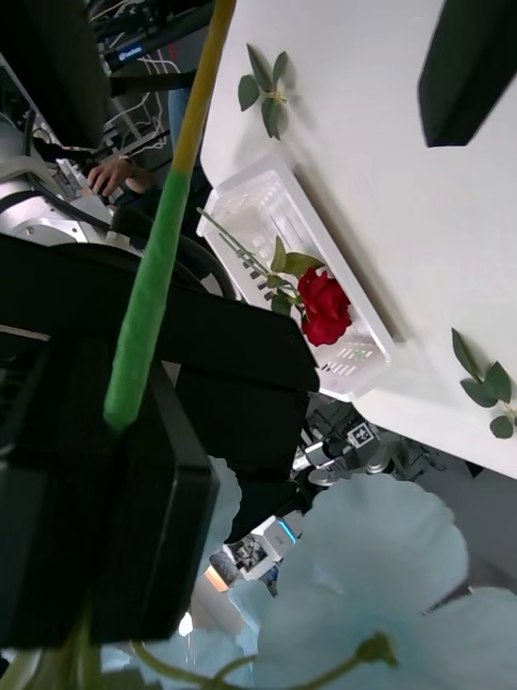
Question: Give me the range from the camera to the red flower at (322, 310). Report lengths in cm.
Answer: Around 64.4 cm.

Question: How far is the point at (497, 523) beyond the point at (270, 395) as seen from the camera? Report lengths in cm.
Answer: Around 254.5 cm.

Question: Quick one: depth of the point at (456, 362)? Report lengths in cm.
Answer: Around 54.8 cm.

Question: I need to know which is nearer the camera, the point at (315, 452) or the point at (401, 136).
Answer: The point at (401, 136).

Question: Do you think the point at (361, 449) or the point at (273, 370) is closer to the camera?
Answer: The point at (273, 370).

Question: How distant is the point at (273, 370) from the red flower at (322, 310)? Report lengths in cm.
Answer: Around 54.5 cm.

